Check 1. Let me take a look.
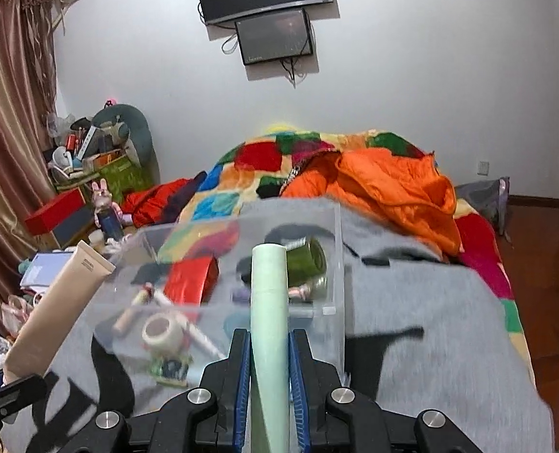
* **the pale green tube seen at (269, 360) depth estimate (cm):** 10.0
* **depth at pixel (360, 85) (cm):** 153.9
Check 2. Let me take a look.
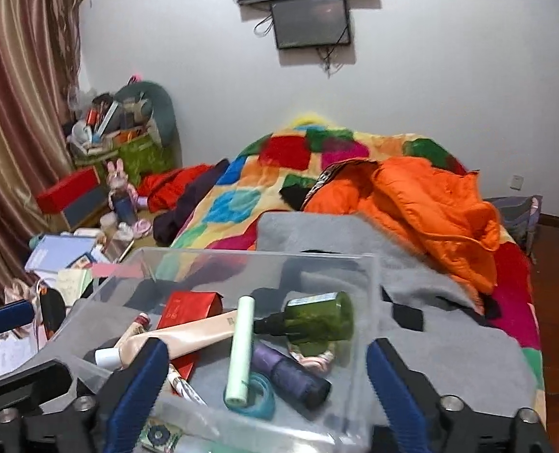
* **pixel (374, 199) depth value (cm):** 49.2
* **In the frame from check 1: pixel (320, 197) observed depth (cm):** 54.2
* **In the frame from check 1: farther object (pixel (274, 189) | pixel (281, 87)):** pixel (281, 87)
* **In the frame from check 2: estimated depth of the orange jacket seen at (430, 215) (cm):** 42.0
